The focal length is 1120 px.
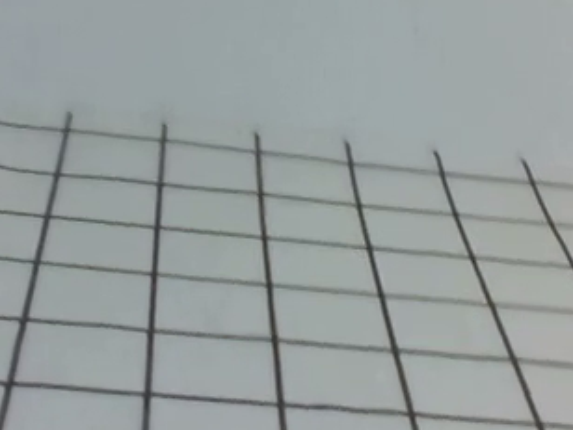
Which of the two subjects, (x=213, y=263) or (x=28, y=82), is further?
(x=28, y=82)

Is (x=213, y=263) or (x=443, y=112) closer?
(x=213, y=263)

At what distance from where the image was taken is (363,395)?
43.8 cm

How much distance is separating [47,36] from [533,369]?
0.950 ft

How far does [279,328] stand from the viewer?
0.466 m

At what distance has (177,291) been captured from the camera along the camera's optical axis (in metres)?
0.476

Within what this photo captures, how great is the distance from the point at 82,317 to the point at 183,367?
0.048m

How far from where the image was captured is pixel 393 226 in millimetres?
553

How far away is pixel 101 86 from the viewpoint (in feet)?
1.933

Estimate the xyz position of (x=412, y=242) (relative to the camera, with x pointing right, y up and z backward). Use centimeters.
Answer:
(6.0, -1.4, -54.5)

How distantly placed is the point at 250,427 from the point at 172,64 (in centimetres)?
24.0

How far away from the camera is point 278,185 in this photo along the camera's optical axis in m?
0.570

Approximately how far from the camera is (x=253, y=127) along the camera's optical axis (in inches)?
24.07

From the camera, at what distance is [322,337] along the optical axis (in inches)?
18.29

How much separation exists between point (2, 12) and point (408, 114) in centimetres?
21.9

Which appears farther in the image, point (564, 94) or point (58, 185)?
point (564, 94)

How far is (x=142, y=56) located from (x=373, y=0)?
0.120 meters

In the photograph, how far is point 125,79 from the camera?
1.928ft

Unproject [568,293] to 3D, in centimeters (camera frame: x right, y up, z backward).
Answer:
(13.1, -3.7, -52.9)

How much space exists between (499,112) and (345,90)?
0.285ft

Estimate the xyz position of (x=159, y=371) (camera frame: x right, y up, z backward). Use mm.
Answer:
(-49, -60, -427)
